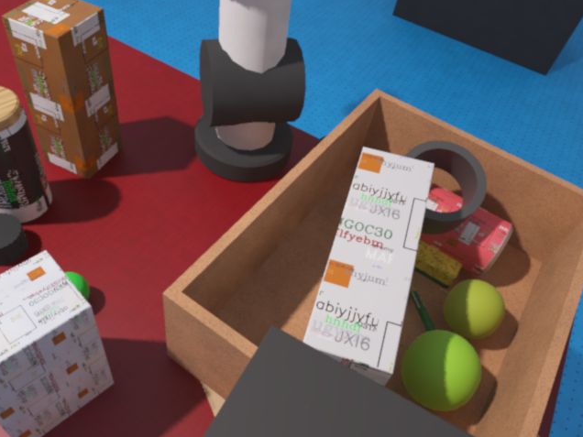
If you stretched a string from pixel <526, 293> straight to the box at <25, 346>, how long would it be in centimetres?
About 55.3 cm.

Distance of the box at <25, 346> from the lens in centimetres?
About 33.8 cm.

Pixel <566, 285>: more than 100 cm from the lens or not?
No.

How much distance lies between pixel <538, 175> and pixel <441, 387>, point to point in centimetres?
About 28.6 cm.

